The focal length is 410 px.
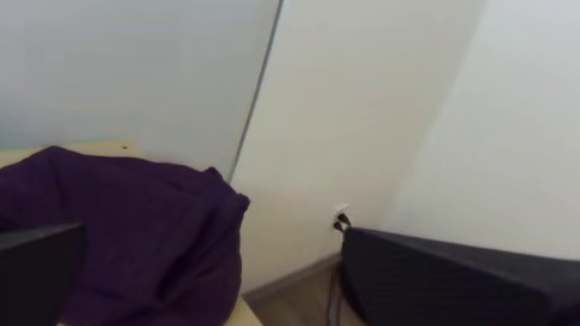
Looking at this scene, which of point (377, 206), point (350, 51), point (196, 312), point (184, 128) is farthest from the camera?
point (377, 206)

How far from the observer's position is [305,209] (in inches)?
47.17

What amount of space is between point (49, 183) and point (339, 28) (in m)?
0.653

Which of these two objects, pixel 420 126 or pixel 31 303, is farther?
pixel 420 126

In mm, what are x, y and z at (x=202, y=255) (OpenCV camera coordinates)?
(-74, 81, 348)

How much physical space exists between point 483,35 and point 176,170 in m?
1.271

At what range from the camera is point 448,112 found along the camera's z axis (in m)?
1.454

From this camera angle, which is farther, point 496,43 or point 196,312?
point 496,43

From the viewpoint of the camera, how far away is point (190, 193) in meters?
0.391

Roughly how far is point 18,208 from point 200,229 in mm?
173

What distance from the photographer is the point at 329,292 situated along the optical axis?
64.77 inches

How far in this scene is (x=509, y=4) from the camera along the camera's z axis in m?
1.199

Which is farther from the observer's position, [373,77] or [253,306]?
[253,306]

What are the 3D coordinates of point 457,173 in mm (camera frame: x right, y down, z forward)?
(638, 49, 1476)

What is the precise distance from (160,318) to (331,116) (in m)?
0.766

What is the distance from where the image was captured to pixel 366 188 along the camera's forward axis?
4.623 ft

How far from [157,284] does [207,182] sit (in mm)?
138

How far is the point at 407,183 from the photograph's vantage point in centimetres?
163.5

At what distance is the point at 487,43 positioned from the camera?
1.289 m

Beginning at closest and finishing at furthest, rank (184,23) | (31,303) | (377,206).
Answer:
(31,303) < (184,23) < (377,206)

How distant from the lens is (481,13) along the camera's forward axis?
127.9 cm

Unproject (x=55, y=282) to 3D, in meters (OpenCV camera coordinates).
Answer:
(-0.051, 0.028, 0.080)

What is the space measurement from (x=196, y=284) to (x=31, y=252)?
272 mm
